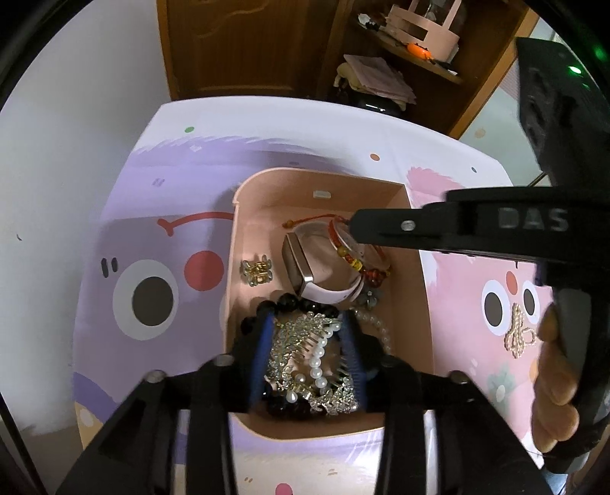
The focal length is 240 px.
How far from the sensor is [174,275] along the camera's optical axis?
0.168 metres

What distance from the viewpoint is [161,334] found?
0.148m

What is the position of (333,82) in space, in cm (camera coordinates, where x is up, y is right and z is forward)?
(95.5, 15.9, 99.8)

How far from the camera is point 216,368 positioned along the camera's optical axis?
2.81 inches

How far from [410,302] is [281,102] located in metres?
0.296

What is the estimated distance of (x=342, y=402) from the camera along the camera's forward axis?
4.98 inches

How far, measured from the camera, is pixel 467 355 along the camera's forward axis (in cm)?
17.7

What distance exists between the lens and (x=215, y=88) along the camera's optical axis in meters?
1.001

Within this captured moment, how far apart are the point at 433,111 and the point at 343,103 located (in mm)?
432

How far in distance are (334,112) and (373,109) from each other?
70.4cm

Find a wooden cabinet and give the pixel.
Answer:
[247,45]

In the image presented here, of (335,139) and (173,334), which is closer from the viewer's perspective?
(173,334)

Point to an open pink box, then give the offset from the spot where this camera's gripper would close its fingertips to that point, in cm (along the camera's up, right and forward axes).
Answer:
[324,177], offset (9.6, 1.6, 3.9)

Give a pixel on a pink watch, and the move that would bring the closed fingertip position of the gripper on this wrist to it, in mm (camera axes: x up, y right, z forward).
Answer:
(301, 267), offset (29, -1, 21)

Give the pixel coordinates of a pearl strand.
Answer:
(379,325)

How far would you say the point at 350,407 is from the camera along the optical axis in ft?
0.414

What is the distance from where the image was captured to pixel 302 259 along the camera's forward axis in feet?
0.511

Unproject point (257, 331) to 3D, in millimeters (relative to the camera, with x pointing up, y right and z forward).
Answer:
(-32, -20, 100)

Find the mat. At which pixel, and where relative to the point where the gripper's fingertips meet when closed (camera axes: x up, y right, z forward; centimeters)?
(454,298), offset (-0.6, 15.2, 6.8)

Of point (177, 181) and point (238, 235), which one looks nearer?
point (238, 235)

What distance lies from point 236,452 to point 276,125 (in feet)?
1.084

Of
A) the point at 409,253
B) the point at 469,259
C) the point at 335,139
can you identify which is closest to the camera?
the point at 409,253
